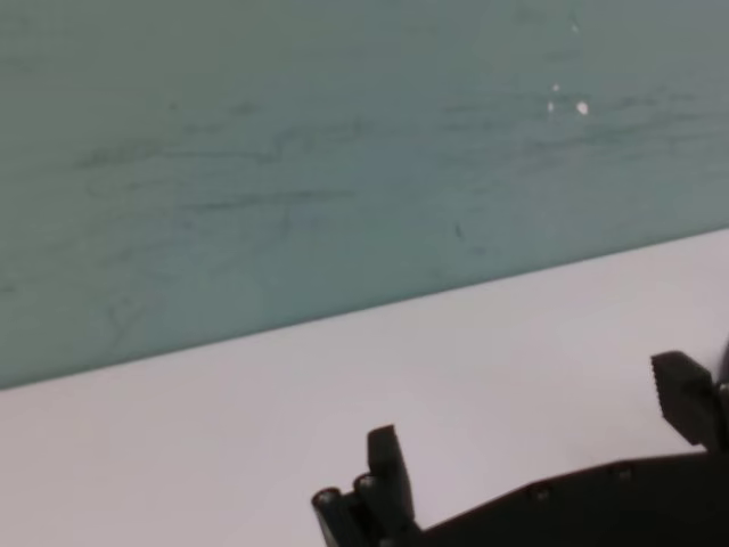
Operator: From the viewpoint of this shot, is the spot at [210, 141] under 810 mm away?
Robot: yes
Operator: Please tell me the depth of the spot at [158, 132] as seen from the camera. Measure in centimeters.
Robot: I'd estimate 44.2 cm.
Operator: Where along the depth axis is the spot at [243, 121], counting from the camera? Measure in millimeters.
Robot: It's roughly 454 mm from the lens.
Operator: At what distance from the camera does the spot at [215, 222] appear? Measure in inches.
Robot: It's about 18.6 in away.
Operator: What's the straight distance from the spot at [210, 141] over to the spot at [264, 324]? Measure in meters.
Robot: Estimated: 0.138 m.
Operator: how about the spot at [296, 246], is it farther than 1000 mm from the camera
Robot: no
